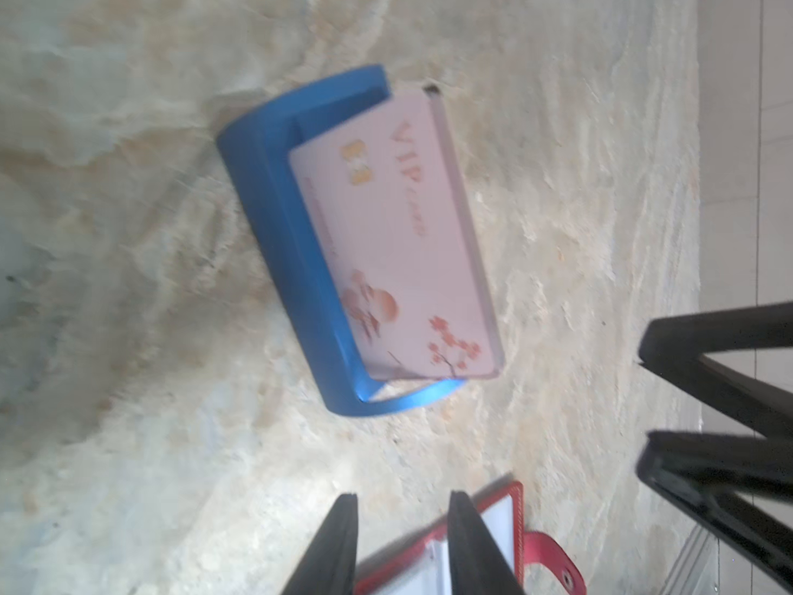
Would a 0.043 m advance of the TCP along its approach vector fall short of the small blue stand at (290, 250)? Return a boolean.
True
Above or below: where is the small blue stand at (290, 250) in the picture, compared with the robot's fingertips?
The small blue stand at (290, 250) appears above the robot's fingertips in the picture.
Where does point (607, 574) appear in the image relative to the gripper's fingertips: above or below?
In the image, point (607, 574) is below the gripper's fingertips.
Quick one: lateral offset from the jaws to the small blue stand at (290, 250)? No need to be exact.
Laterally, the small blue stand at (290, 250) lies away from the gripper tips by 4 cm left.
